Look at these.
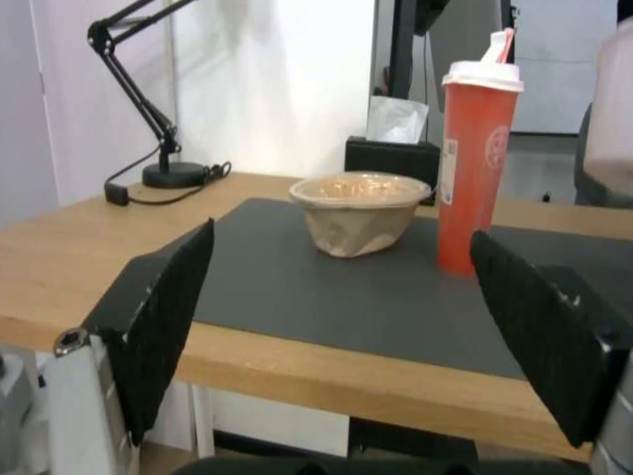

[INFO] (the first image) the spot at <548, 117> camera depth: 2.525 metres.
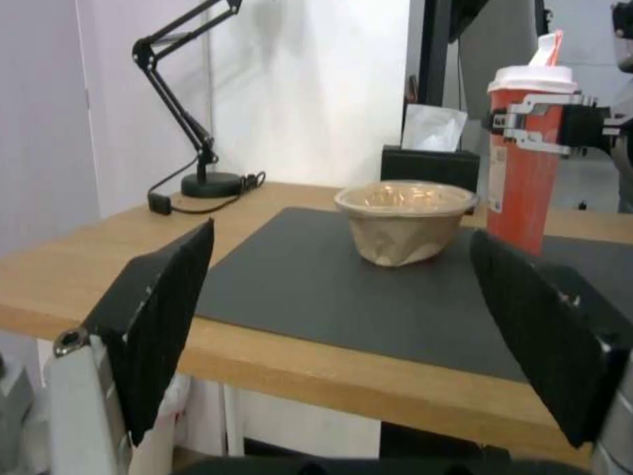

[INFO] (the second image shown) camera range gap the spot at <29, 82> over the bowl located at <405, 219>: 0.426 metres.
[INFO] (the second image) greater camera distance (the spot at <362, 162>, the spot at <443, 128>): The spot at <362, 162>.
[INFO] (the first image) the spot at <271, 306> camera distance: 0.342 metres.
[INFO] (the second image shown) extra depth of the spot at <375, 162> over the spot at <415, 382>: 0.621 metres.
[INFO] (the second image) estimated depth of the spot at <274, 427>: 1.165 metres.
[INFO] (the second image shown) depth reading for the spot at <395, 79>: 0.838 metres.
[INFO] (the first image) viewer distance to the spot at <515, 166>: 2.731 metres.
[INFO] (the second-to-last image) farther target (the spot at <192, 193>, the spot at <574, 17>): The spot at <574, 17>.
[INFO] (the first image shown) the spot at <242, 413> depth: 1.159 metres.
